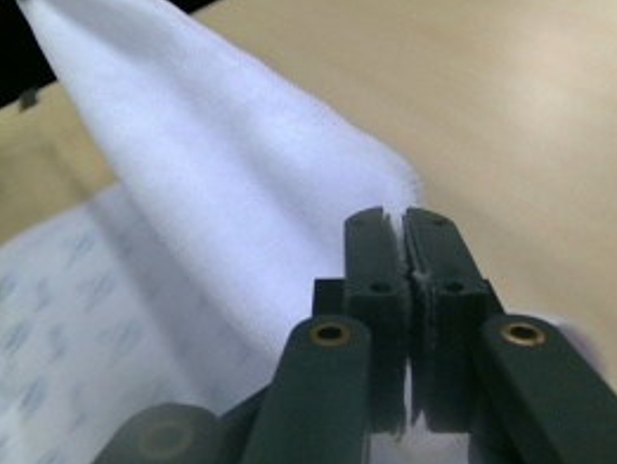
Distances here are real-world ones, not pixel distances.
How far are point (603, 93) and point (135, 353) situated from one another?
1.176ft

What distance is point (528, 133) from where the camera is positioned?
344 mm

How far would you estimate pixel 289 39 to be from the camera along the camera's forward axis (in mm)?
541

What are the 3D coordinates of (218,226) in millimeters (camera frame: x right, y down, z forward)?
(-24, -2, 144)

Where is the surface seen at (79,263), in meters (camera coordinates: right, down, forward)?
(-0.161, 0.022, 0.377)

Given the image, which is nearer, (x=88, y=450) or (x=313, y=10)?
(x=88, y=450)

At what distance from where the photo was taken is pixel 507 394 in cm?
5.9

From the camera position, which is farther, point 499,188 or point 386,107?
point 386,107

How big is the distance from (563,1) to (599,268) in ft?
1.018

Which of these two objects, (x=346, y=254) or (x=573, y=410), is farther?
(x=346, y=254)

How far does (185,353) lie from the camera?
297mm

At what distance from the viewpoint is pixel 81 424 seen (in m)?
0.285

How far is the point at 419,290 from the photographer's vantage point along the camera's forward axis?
83 mm

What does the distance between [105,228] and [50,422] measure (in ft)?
0.493

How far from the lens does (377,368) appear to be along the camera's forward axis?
78 millimetres

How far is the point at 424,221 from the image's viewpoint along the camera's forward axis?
0.102 meters

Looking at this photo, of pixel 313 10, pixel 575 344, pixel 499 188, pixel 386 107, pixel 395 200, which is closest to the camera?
pixel 395 200

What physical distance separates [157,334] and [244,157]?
192 millimetres

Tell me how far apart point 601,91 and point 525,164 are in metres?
0.095

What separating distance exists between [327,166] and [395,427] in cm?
7.0

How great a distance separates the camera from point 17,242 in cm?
41.4

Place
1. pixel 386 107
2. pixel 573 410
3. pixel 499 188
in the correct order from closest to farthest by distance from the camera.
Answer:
pixel 573 410 < pixel 499 188 < pixel 386 107

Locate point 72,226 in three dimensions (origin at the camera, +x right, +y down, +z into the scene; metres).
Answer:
(-0.181, -0.005, 0.410)
